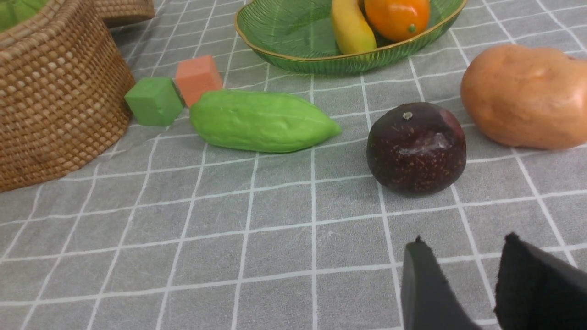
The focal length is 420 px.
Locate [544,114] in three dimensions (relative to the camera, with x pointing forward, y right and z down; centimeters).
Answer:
(25.9, 14.9, -3.6)

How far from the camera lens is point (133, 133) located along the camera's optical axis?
418 millimetres

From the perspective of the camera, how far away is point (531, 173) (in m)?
0.28

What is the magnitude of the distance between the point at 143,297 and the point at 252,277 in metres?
0.07

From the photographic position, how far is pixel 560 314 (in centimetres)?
8.9

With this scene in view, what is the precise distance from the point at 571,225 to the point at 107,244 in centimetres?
31.2

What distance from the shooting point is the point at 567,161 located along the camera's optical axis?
0.916 ft

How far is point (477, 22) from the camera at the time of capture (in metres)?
0.43

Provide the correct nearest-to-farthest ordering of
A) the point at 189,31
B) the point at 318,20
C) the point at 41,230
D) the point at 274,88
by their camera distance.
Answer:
the point at 41,230, the point at 274,88, the point at 318,20, the point at 189,31

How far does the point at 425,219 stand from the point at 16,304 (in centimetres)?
28.6

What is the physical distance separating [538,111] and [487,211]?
69 mm

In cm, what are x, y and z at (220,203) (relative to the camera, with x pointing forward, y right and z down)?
(31.9, -6.3, 2.4)

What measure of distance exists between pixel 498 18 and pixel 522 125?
214 millimetres

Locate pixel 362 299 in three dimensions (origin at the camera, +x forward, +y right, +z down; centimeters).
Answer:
(23.7, 3.4, 7.2)

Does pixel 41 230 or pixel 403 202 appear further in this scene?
pixel 41 230

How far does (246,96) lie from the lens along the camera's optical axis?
0.33 m

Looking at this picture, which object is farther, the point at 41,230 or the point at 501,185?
the point at 41,230

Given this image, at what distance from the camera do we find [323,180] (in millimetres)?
312

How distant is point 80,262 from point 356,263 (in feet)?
0.66

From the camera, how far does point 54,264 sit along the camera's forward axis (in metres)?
0.31

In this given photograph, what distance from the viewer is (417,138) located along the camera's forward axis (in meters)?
0.26

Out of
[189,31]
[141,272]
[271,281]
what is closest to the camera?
[271,281]

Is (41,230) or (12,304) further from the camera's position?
(41,230)
